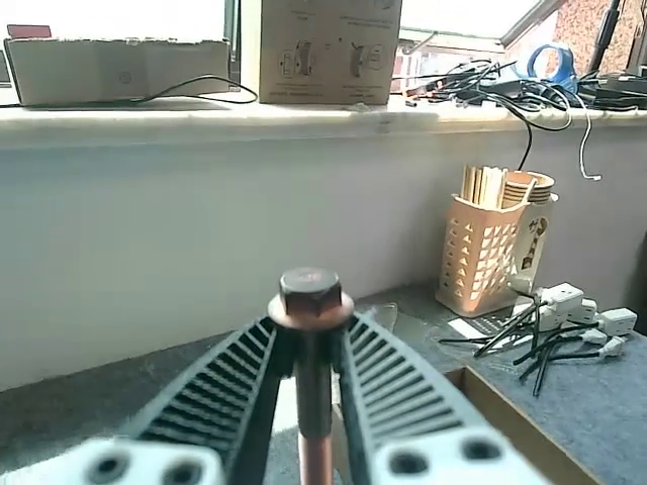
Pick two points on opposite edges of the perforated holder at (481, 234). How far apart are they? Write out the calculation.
True size ≈ 9.1 cm
Edges: (444, 253), (511, 262)
Apparent size = √((511 − 444)² + (262 − 253)²) = 68 px
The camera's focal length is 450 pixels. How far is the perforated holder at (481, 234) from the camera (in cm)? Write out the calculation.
Distance = focal length × true size / apparent size = 450 × 9.1 / 68 = 60.2 cm
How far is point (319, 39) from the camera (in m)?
0.527
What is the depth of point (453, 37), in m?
1.219
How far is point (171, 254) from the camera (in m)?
0.487
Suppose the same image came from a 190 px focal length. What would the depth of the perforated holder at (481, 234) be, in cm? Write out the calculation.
Distance = focal length × true size / apparent size = 190 × 9.1 / 68 = 25.4 cm
